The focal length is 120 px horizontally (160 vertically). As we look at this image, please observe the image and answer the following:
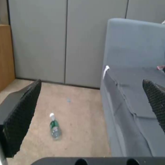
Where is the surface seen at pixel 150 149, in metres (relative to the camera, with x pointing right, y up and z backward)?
(0.193, -0.142, -0.324)

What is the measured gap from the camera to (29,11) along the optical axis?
111.3cm

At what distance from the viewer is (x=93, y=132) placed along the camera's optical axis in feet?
2.66

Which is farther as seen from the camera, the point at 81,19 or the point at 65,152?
the point at 81,19

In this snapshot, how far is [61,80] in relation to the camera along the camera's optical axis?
132.3cm

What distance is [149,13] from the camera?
1.04 m

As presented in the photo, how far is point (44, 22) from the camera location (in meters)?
1.14

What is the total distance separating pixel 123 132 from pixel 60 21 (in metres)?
0.97

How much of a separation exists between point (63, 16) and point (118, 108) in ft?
2.85

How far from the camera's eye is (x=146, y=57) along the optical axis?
0.99 m

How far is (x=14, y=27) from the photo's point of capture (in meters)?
1.16

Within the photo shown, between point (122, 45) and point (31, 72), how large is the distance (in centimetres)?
99.8

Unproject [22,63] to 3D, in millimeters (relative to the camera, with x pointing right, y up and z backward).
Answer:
(-675, 158, -1277)

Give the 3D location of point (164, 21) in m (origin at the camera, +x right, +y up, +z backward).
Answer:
(0.705, 0.393, -0.982)

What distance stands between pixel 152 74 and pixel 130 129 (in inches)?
21.30

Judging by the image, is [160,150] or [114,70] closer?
[160,150]

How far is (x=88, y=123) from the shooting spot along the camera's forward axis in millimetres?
881

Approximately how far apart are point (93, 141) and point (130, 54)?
0.64m

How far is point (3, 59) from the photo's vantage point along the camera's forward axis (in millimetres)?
1080

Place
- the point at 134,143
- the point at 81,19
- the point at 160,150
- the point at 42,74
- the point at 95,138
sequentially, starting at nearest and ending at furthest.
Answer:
the point at 160,150 < the point at 134,143 < the point at 95,138 < the point at 81,19 < the point at 42,74

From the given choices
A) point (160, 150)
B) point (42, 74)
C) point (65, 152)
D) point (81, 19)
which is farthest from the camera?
point (42, 74)

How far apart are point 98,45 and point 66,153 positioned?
2.712ft

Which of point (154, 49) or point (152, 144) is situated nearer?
point (152, 144)
